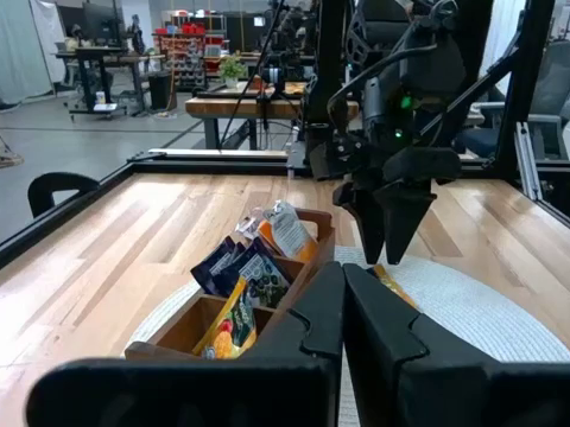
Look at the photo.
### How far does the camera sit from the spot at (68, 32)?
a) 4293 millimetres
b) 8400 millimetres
a

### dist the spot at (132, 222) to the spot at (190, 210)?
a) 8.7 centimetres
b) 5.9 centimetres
a

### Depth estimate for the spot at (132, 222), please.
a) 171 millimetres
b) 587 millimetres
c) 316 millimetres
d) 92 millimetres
b

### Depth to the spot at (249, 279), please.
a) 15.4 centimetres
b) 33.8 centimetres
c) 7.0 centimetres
b

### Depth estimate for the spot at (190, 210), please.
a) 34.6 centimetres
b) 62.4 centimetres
b

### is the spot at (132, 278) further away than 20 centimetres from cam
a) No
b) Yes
b

